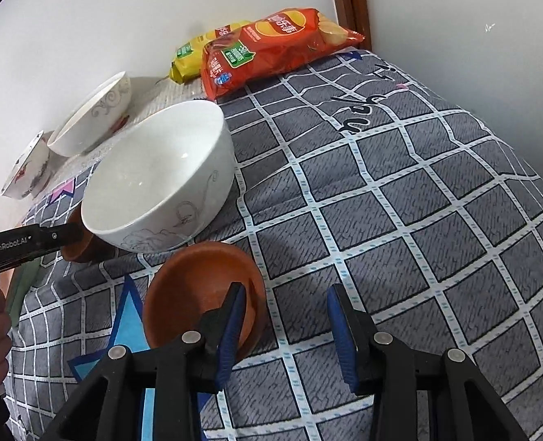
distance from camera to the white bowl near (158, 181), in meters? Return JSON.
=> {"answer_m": 0.194}
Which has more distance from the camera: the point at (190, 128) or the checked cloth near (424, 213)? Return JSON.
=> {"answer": "point at (190, 128)"}
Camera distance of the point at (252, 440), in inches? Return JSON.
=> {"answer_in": 3.7}
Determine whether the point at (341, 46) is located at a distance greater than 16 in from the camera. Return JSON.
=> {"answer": false}
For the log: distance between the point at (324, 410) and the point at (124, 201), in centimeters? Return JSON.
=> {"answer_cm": 19.5}
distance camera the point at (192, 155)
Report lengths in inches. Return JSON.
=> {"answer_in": 7.4}
